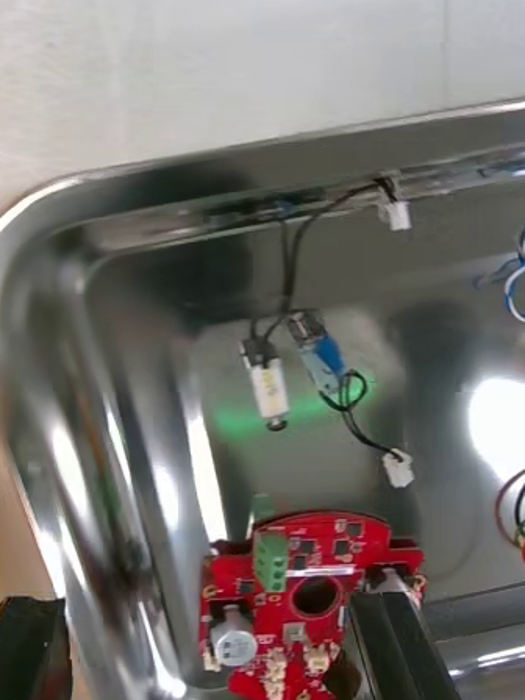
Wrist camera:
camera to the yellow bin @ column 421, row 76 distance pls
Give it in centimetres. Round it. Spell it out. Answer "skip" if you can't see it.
skip
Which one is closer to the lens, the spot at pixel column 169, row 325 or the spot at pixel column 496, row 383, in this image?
the spot at pixel column 169, row 325
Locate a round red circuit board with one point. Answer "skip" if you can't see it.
column 305, row 603
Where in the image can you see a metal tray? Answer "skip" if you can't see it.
column 27, row 233
